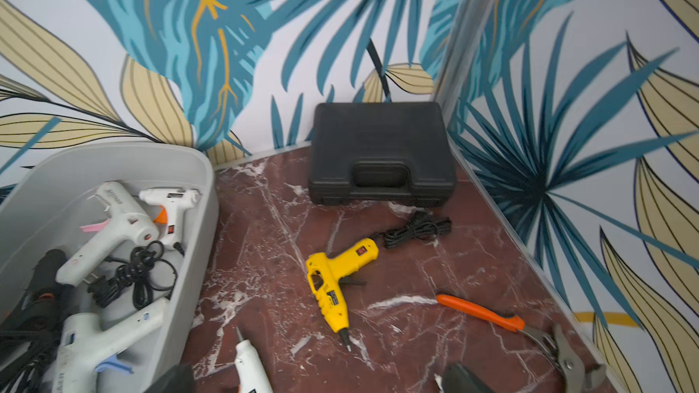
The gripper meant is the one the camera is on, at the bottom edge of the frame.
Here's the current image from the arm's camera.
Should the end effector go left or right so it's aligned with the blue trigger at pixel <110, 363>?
left

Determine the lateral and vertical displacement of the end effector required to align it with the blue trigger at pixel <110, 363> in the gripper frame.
left 27 centimetres, then down 22 centimetres

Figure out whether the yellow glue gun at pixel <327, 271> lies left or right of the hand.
right

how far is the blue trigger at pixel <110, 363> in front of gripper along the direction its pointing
17 centimetres

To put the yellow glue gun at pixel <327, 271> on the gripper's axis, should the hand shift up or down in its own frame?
down

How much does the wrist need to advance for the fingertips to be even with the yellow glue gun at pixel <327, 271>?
26 centimetres

